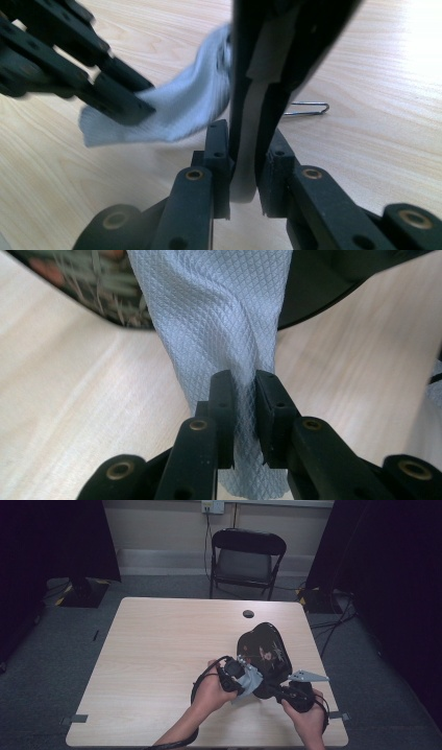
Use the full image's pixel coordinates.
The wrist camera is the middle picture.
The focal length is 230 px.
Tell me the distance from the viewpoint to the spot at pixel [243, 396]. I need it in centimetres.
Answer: 9.1
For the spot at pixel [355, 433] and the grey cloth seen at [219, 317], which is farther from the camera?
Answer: spot at pixel [355, 433]
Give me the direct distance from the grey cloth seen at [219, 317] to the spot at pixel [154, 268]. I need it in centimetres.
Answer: 3.1
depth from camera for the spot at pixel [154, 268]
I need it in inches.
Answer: 3.4
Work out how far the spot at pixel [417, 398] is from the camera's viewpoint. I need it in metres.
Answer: 0.188
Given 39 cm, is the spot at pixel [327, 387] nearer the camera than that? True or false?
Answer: true
